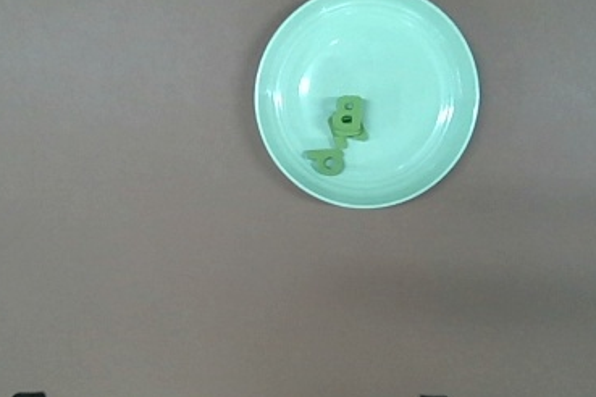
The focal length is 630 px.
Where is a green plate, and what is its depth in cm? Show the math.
Position in the image: (375, 42)
Endpoints: (256, 96), (478, 96)
Size in pixels = 478 - 256 = 222 px
True size ≈ 20.0 cm
Depth = focal length · true size / size in pixels = 630 · 20.0 / 222 = 56.8 cm
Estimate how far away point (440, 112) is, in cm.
57.8
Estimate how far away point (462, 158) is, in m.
0.590
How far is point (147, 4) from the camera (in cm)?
58.5
